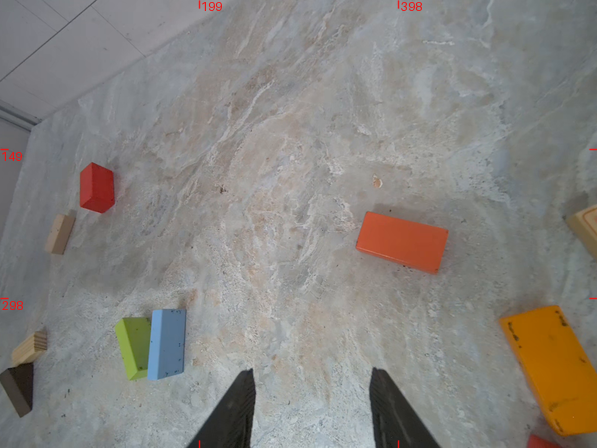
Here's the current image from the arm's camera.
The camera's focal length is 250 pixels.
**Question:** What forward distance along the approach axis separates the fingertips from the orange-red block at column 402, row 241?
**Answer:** around 4.0 inches

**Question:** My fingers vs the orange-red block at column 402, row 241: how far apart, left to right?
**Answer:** right 2.7 inches

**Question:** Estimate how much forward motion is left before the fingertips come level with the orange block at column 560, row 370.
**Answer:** around 1.2 inches

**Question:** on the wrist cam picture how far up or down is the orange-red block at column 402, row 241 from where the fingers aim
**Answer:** up 0.2 inches

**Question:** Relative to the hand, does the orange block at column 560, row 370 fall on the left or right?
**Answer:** right

